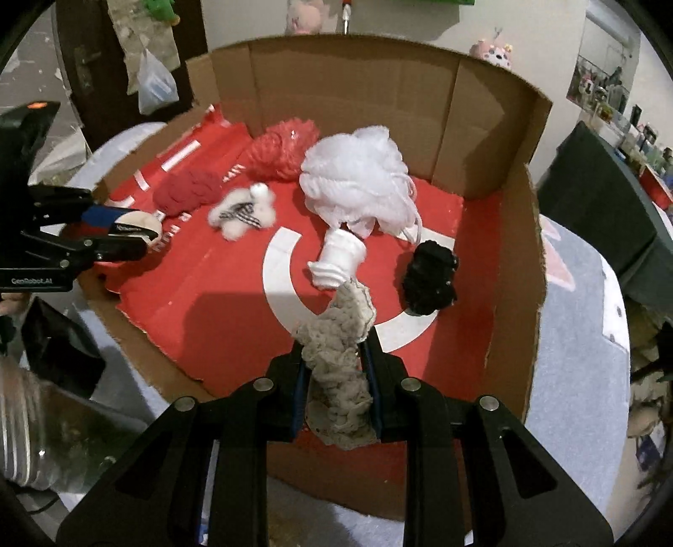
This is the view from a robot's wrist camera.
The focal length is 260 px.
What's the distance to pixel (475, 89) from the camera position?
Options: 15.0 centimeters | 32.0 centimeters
15.0 centimeters
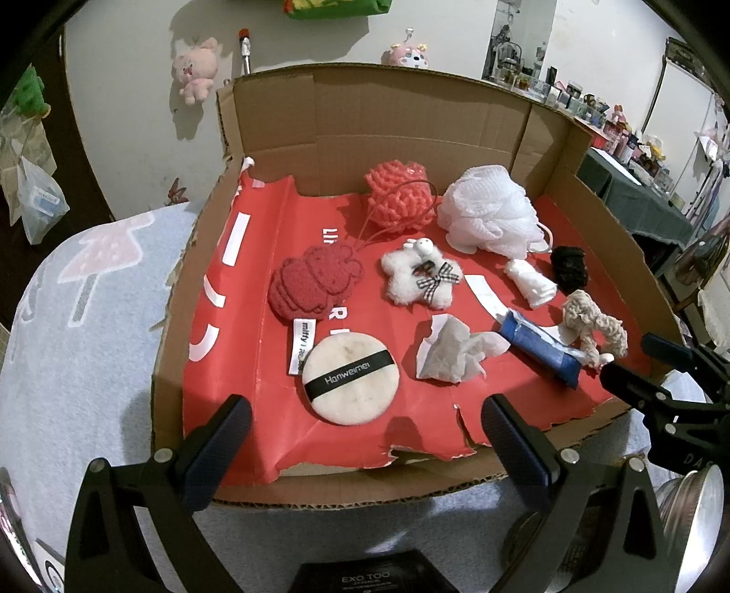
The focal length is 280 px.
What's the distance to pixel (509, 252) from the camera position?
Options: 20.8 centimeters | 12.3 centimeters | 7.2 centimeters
20.8 centimeters
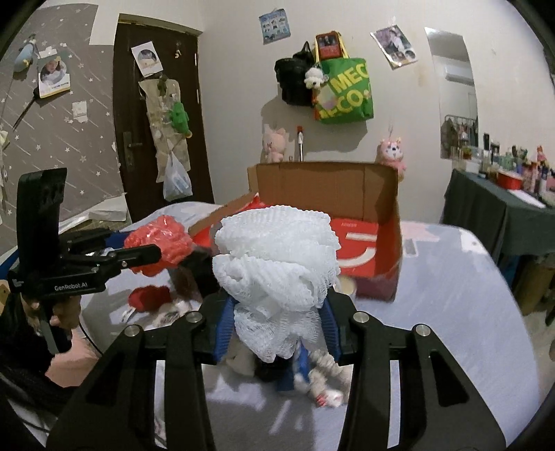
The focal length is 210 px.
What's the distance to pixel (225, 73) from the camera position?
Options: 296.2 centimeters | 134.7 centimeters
134.7 centimeters
